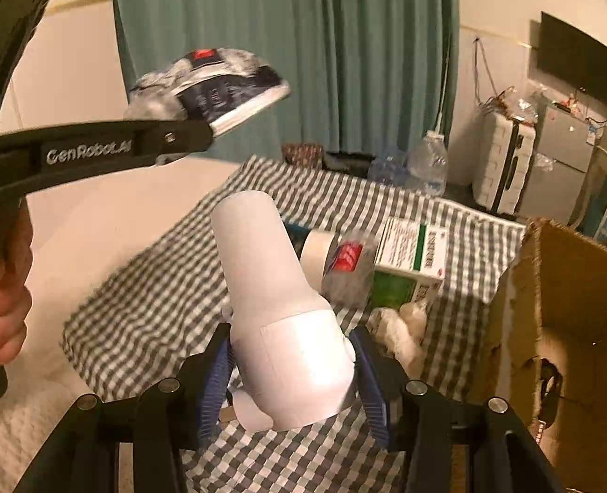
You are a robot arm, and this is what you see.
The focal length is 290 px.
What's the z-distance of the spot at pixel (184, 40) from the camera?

79.1 cm

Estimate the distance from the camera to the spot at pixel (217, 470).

20.9 cm

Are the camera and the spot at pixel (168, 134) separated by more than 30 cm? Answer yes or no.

no

